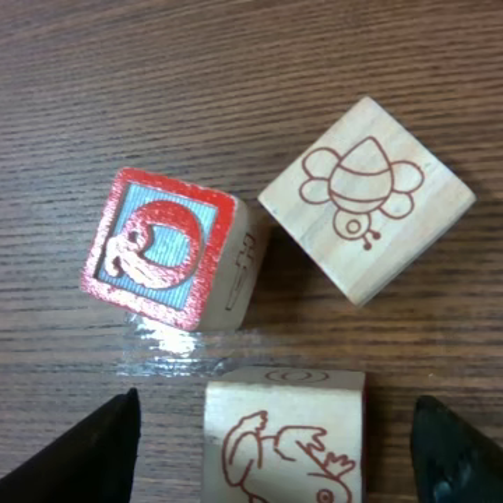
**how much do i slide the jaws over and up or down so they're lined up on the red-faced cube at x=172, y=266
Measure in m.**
Left: 0.021m, then up: 0.029m

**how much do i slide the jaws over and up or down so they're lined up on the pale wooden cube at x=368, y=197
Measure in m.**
Right: 0.018m, then up: 0.044m

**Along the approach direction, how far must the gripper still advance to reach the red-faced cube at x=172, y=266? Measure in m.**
0.013m

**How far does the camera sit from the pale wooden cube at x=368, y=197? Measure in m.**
0.087m

